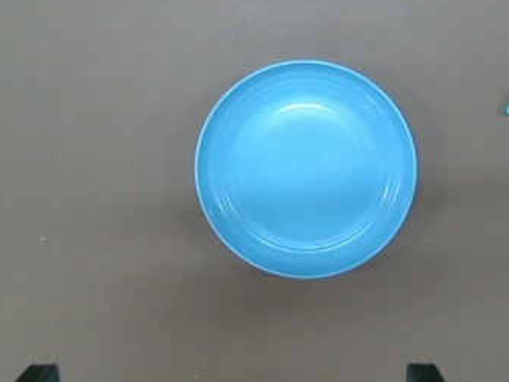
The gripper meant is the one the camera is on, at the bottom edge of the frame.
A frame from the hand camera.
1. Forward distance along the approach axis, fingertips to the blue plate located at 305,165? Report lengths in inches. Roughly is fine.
15in.
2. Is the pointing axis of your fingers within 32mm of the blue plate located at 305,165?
Nope.
